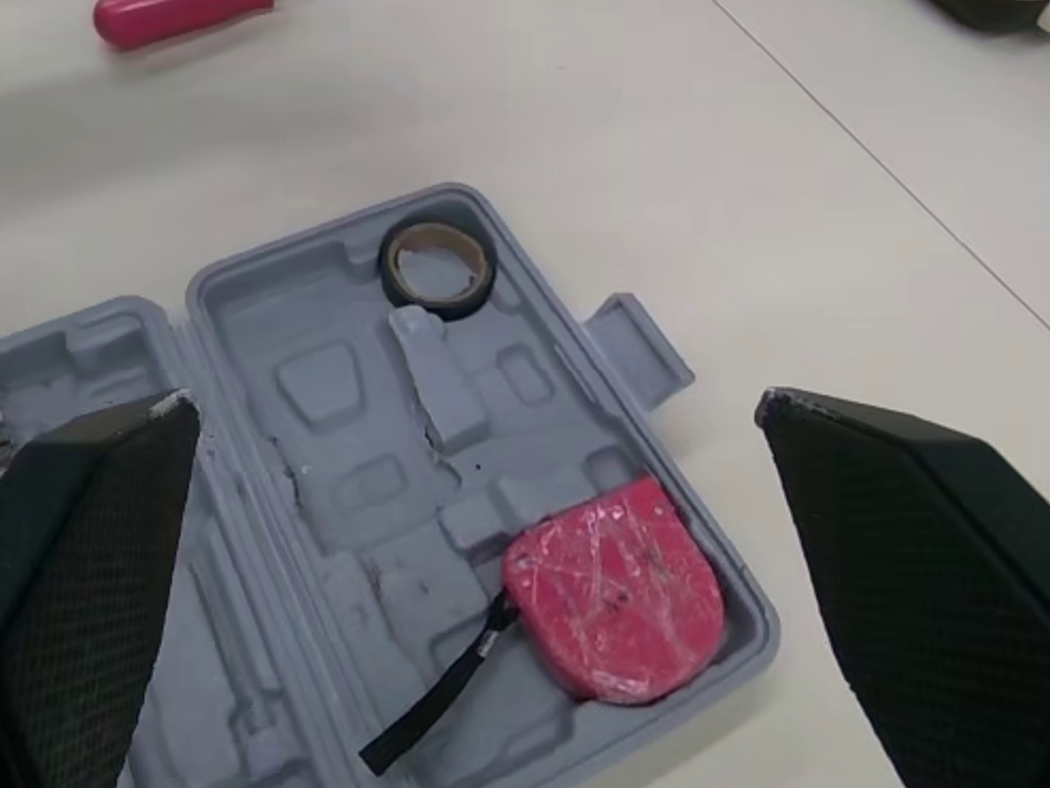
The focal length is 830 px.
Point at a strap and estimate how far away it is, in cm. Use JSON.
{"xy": [411, 727], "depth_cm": 21.6}
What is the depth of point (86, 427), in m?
0.082
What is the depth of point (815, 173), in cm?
36.8
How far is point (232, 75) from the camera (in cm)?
38.6
